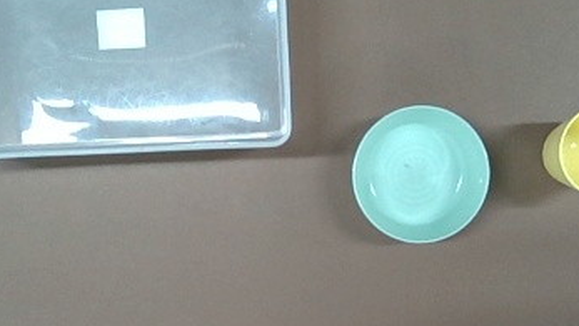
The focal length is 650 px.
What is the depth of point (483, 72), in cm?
59.4
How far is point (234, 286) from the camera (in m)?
0.63
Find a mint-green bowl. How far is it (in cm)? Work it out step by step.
Pixel: (419, 173)
Edge pixels: (372, 222), (469, 125)
Size in pixels = √((469 − 372)² + (222 − 125)²) = 137 px
True size ≈ 12.2 cm
Depth = focal length × true size ÷ size in pixels = 650 × 12.2 ÷ 137 = 57.9 cm
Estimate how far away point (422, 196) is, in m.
0.61
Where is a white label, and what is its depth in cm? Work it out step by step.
Pixel: (122, 30)
Edge pixels: (97, 29), (144, 29)
Size in pixels = 144 − 97 = 47 px
True size ≈ 4.4 cm
Depth = focal length × true size ÷ size in pixels = 650 × 4.4 ÷ 47 = 60.9 cm
